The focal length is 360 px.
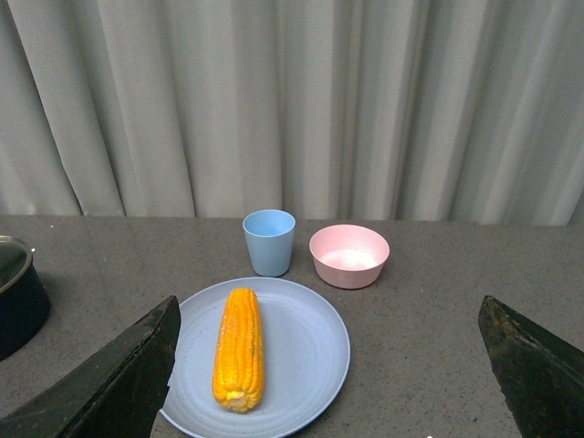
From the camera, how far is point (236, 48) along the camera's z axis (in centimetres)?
54.6

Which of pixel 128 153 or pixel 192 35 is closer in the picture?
pixel 192 35

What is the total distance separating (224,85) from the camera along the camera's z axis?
582 millimetres

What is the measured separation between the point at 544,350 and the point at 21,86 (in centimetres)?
75.7

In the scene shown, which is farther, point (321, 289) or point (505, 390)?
point (321, 289)

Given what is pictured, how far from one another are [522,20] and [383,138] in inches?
10.34

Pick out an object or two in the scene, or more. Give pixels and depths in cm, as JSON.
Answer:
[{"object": "pink bowl", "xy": [349, 256], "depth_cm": 59.0}, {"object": "light blue plate", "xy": [310, 360], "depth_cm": 41.5}, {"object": "corn", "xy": [238, 347], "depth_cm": 37.6}, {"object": "blue cup", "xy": [269, 241], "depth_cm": 50.7}]

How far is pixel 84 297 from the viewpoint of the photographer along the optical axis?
0.518 m

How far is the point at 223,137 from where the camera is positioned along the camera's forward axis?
0.632 m

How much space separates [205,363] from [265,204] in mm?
351

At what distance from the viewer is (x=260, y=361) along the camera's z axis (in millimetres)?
376

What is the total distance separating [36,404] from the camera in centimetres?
6.2

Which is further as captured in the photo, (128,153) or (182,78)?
(128,153)

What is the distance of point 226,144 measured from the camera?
0.638 metres

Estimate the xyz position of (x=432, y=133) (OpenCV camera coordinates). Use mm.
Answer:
(246, -158, 634)

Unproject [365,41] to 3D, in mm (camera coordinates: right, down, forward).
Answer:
(116, -291, 577)

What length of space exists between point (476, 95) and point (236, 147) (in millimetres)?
416

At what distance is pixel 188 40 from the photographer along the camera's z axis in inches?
22.16
